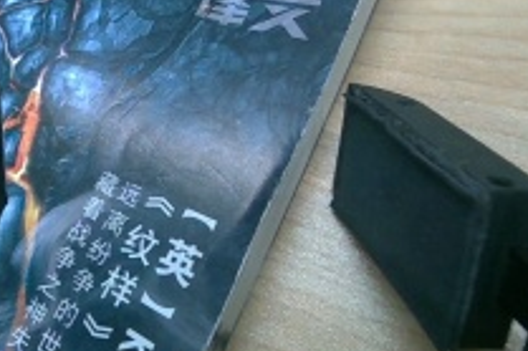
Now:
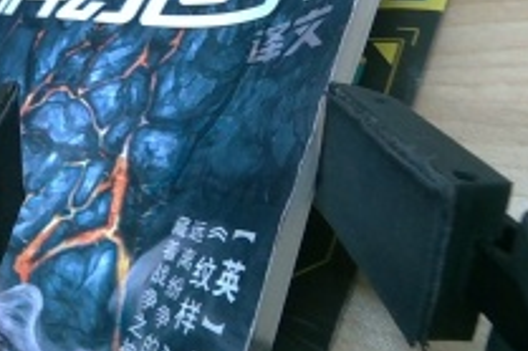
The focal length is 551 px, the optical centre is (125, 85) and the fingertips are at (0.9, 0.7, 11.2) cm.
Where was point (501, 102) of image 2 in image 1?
[443, 53]
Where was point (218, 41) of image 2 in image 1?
out of view
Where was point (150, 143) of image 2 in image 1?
[69, 80]
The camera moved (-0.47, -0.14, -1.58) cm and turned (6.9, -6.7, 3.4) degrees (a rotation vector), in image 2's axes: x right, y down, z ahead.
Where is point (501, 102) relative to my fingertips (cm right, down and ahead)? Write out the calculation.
Same point in image 1: (443, 53)
Lens distortion: small
Corrected for the turn = (443, 53) rotated by (-6.9, 6.7, -3.4) degrees = (534, 97)
Disparity in x = 534 - 501 = 33 px
Pixels from centre = 534 - 125 = 409 px
Depth = (focal length * move right - pixels from centre * move ahead) / disparity = (551 * (-0.47) - 409 * (-1.58)) / 33 = (-258.97 - (-646.22)) / 33 = 387.25 / 33 = 11.7 cm
Right of the camera = (x - centre x) * depth / focal length = (501 - 125) * 11.7 / 551 = 8.0 cm
Down from the camera = (y - centre y) * depth / focal length = (102 - 85) * 11.7 / 551 = 0.4 cm
Offset = (right, down, depth) - fingertips = (8.0, 0.4, 11.7) - (0.9, 0.7, 11.2) = (7.1, -0.3, 0.5) cm
Between the fingers? no
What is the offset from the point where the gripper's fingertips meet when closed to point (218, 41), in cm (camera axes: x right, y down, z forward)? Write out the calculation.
Same point in image 1: out of view, so can't triangulate
Estimated depth ~ 15.7 cm
Right of the camera = (x - centre x) * depth / focal length = (218 - 125) * 15.7 / 551 = 2.6 cm
Down from the camera = (y - centre y) * depth / focal length = (41 - 85) * 15.7 / 551 = -1.3 cm
Offset = (right, down, depth) - fingertips = (2.6, -1.3, 15.7) - (0.9, 0.7, 11.2) = (1.7, -2.0, 4.5) cm
Between the fingers? no
